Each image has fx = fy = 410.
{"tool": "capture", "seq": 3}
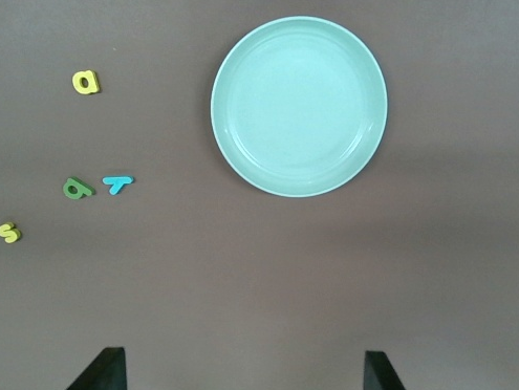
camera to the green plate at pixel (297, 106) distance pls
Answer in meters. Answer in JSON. {"estimate_m": 0.477}
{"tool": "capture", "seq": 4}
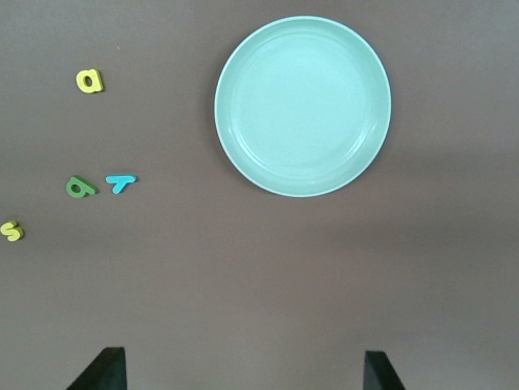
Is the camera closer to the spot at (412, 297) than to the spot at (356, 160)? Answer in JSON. {"estimate": false}
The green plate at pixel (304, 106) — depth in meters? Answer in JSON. {"estimate_m": 0.476}
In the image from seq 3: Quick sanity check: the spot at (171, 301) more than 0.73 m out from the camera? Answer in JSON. {"estimate": false}
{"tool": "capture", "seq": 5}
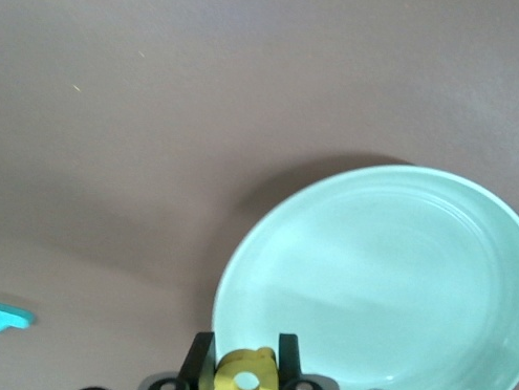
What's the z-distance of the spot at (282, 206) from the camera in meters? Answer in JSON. {"estimate_m": 0.212}
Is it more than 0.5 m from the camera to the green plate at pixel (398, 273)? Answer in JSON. {"estimate": false}
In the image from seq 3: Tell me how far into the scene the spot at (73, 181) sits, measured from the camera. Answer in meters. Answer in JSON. {"estimate_m": 0.503}
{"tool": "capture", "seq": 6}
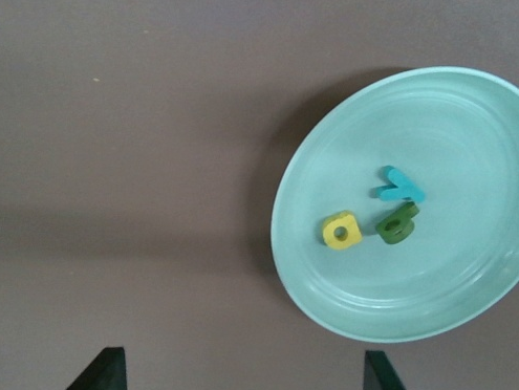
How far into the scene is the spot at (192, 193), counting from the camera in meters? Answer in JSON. {"estimate_m": 0.269}
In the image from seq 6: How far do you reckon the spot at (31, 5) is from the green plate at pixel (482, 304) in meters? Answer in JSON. {"estimate_m": 0.351}
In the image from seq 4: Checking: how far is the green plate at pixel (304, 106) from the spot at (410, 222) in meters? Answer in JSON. {"estimate_m": 0.206}
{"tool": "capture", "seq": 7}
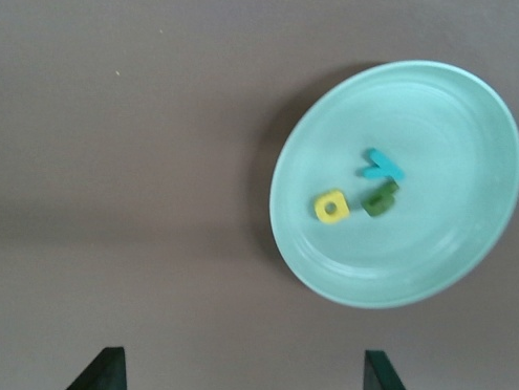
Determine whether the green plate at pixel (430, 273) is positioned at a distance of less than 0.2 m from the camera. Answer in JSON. {"estimate": false}
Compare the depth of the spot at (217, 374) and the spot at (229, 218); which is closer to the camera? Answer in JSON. {"estimate": "spot at (229, 218)"}
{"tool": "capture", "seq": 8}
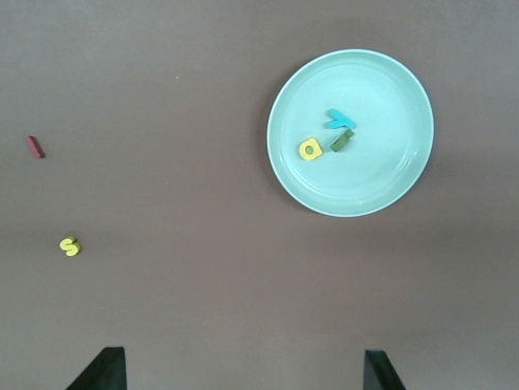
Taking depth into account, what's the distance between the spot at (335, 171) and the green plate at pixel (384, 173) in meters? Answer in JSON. {"estimate_m": 0.063}
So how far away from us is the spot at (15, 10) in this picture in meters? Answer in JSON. {"estimate_m": 0.479}
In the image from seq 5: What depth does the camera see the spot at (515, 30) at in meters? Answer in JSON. {"estimate_m": 0.214}
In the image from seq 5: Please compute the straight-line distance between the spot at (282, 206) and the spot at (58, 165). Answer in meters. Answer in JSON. {"estimate_m": 0.130}
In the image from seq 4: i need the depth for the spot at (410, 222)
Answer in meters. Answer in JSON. {"estimate_m": 0.523}
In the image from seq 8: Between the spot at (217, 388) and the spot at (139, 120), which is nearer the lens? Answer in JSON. {"estimate": "spot at (139, 120)"}
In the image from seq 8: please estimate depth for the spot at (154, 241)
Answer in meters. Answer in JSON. {"estimate_m": 0.555}
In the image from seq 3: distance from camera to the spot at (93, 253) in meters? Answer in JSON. {"estimate_m": 0.540}
